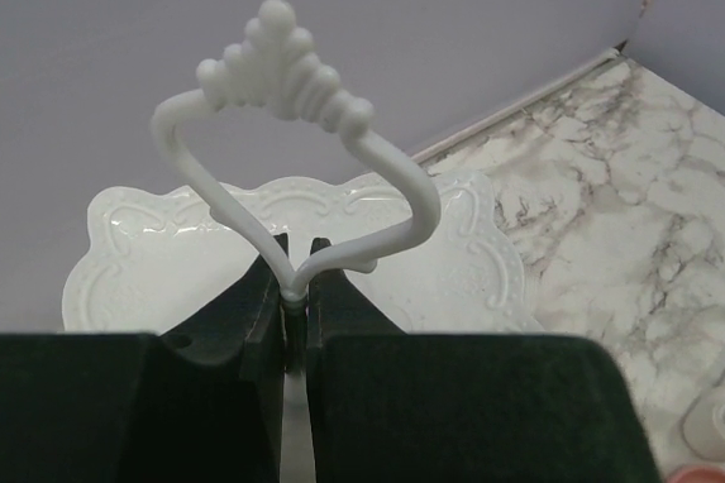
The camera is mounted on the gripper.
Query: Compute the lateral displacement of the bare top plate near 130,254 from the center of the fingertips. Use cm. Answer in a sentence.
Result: Compared with the fingertips, the bare top plate near 130,254 sits off to the side by 6.0 centimeters to the left.
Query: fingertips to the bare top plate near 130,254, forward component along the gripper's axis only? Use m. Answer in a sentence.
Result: Along the gripper's pointing direction, the bare top plate near 130,254 lies ahead of the fingertips by 0.010 meters.
